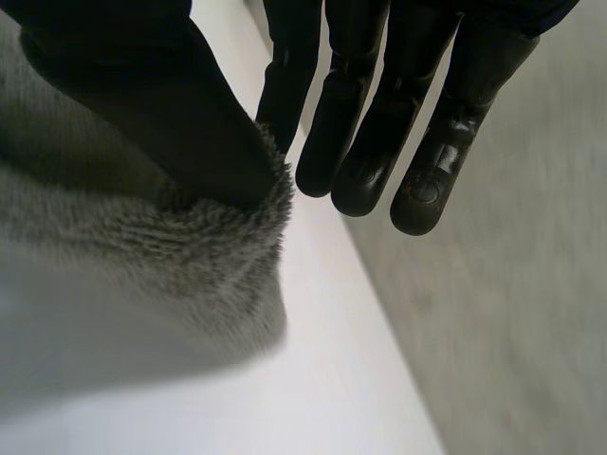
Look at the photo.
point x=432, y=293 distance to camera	620 mm
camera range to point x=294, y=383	311 mm
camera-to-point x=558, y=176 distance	552 mm
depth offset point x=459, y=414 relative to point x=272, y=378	293 mm
